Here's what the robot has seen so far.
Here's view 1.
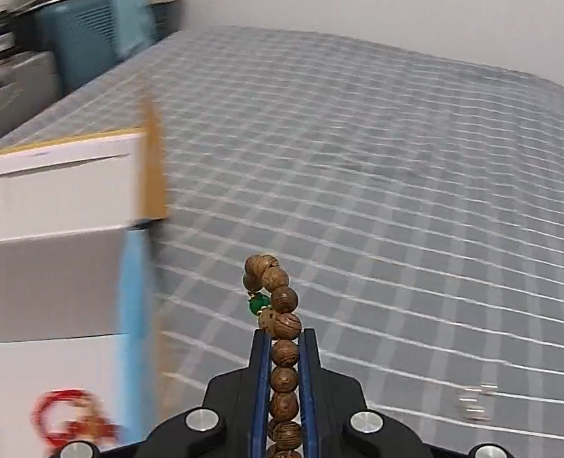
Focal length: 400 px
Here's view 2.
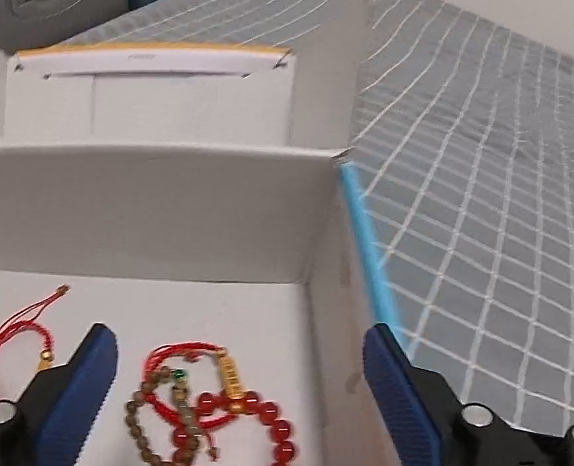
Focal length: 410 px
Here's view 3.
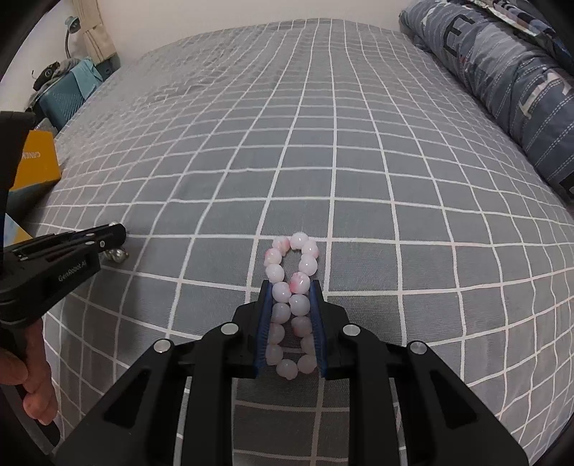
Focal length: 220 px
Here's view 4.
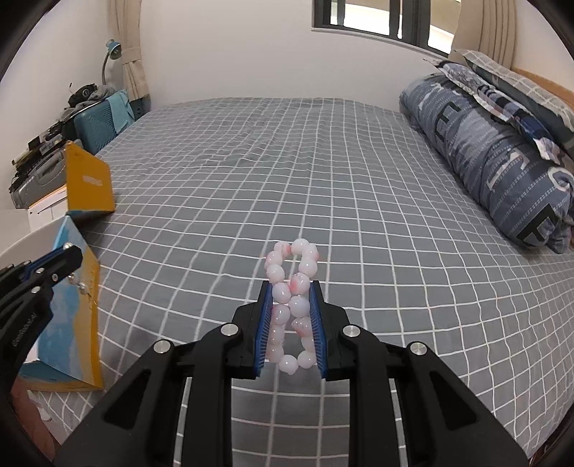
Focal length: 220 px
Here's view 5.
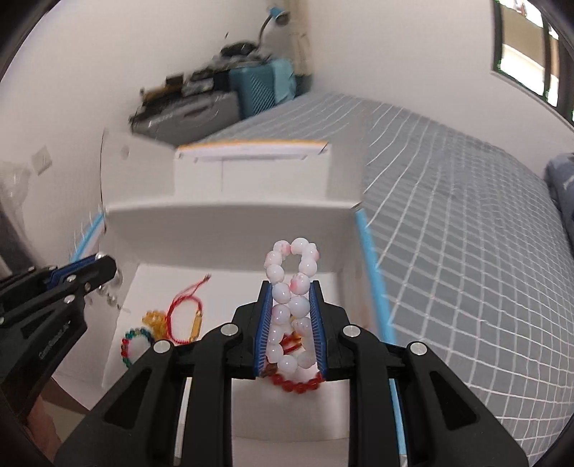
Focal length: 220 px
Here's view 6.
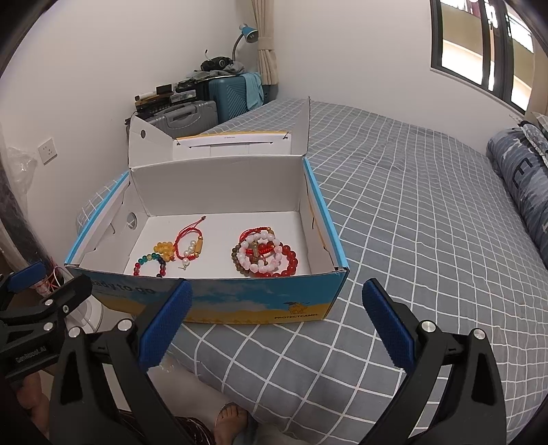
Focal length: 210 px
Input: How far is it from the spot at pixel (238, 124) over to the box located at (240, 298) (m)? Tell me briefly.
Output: My estimate is 0.94 m.
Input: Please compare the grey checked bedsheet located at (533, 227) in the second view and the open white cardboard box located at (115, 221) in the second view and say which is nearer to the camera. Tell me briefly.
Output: Looks like the open white cardboard box.
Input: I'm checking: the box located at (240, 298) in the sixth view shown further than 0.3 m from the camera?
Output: No.
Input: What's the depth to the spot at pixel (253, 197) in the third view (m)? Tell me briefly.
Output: Maybe 0.18 m.
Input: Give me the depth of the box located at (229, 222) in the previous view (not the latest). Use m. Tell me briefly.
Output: Looks like 0.24 m.
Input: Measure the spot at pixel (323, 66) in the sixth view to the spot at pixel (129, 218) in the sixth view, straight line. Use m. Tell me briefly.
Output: Just about 1.30 m.
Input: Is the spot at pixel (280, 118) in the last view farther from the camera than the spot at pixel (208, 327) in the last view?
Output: Yes.
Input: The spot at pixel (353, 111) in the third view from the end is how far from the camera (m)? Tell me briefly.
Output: 0.85 m from the camera.
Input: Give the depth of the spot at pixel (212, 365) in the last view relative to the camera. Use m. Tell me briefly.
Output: Around 0.21 m.
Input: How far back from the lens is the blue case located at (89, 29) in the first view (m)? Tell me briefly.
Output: 0.92 m or so.
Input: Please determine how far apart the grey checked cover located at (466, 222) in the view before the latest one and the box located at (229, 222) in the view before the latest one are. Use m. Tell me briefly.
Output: approx 0.51 m
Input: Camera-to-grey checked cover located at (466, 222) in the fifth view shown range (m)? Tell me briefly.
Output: That's 0.41 m.
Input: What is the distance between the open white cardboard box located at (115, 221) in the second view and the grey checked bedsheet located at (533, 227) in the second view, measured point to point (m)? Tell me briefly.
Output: roughly 0.44 m
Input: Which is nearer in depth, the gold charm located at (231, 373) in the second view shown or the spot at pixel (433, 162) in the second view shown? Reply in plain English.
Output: The gold charm located at (231, 373) in the second view shown, it seems.
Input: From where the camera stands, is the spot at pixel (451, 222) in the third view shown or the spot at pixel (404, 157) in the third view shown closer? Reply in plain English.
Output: The spot at pixel (451, 222) in the third view shown, it seems.
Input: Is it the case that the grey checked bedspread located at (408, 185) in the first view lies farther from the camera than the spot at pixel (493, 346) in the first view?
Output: Yes.
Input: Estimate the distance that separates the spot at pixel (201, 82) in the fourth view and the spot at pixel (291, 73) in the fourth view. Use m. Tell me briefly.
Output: ~0.49 m
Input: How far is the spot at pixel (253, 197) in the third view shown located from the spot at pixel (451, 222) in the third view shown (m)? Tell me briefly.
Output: I get 0.17 m.
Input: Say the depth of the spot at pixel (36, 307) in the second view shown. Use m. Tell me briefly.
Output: About 0.26 m.
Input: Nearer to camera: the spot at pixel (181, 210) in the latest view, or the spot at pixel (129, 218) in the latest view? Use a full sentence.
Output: The spot at pixel (129, 218) in the latest view is in front.
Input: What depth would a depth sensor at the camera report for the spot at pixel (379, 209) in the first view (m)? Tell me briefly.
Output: Estimated at 0.53 m.
